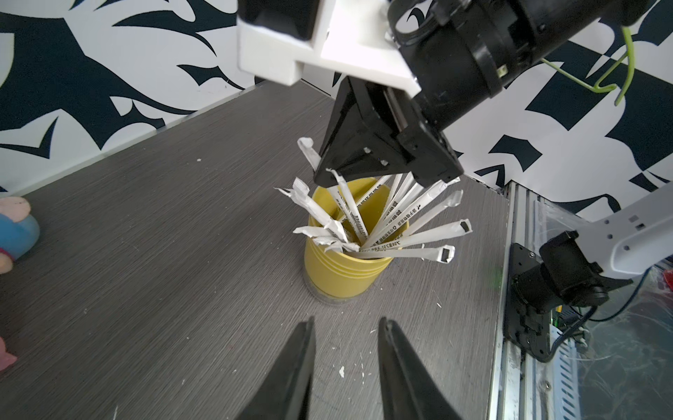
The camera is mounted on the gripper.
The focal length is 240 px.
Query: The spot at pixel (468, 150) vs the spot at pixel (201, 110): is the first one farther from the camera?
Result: Yes
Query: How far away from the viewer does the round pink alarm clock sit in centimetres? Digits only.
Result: Round pink alarm clock not found
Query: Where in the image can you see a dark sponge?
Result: Not in this picture
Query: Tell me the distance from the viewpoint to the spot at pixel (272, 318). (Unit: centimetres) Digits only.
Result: 32
